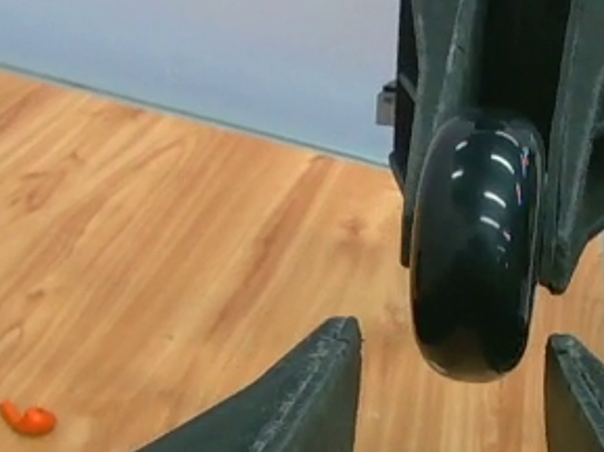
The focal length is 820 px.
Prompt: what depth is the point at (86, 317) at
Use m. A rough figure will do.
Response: 0.53

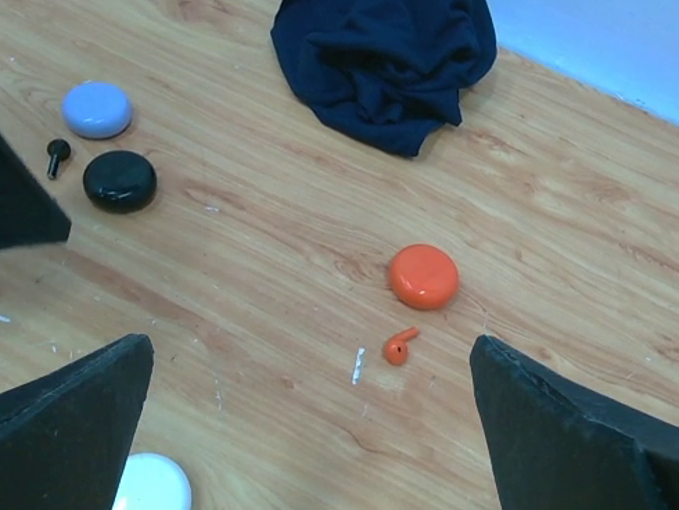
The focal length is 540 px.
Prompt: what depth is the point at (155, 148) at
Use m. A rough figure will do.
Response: 0.42

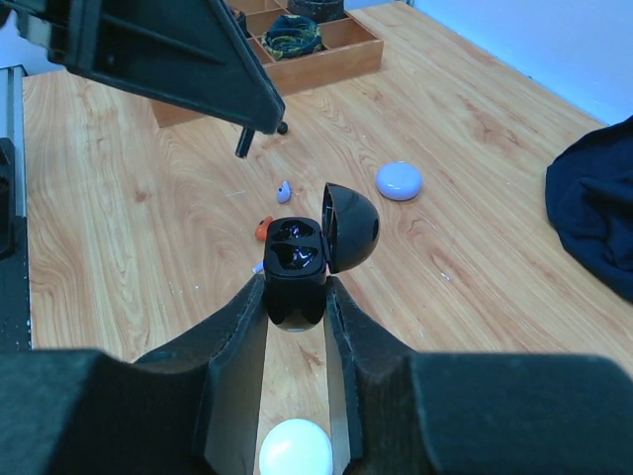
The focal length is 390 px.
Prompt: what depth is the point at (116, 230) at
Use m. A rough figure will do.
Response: 0.39

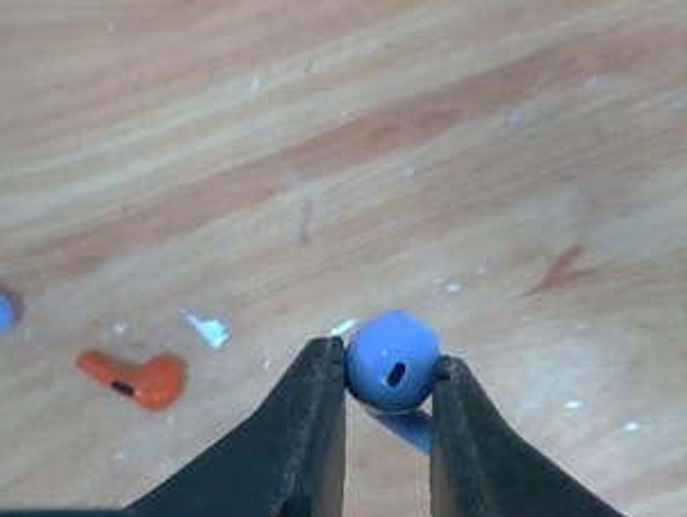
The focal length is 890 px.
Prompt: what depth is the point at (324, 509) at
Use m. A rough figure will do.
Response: 0.09

